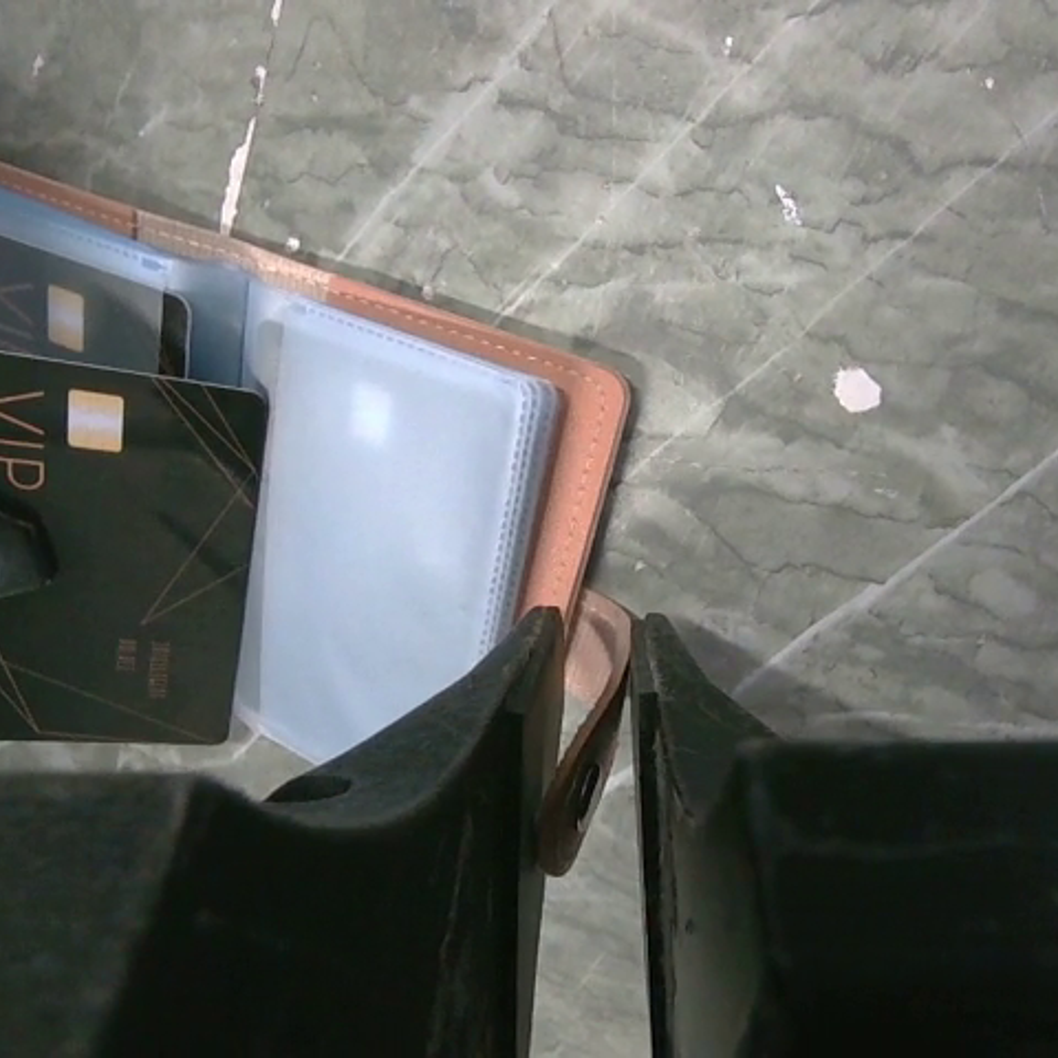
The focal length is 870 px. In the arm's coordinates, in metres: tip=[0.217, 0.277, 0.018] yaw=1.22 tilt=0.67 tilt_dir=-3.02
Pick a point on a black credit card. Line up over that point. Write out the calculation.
Black credit card: pixel (135, 468)
Spot straight below the gripper: (629, 601)
Offset right in the picture ≈ -0.088 m
Offset up in the picture ≈ 0.022 m
Picture right, in the arm's axes = (cos(yaw), sin(yaw)) = (cos(1.22), sin(1.22)) = (0.344, 0.939)
Picture up, in the arm's axes = (-sin(yaw), cos(yaw)) = (-0.939, 0.344)
Move = offset right * picture right + offset up * picture up = -0.088 * (0.344, 0.939) + 0.022 * (-0.939, 0.344) = (-0.051, -0.075) m
Goal = tip + move = (0.217, 0.277) + (-0.051, -0.075) = (0.166, 0.202) m
Distance to move = sqrt((-0.051)^2 + (-0.075)^2) = 0.091 m
Already lined up (within 0.02 m)? 0.091 >= 0.02, so no
